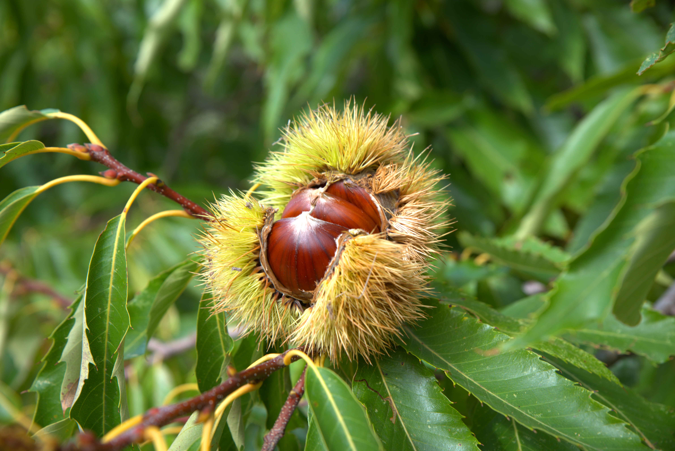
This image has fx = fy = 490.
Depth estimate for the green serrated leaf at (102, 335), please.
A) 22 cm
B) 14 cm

B) 14 cm

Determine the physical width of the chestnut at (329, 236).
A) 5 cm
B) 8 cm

B) 8 cm

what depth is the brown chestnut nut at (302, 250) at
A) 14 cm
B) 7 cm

A) 14 cm

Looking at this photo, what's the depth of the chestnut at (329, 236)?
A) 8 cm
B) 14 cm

B) 14 cm

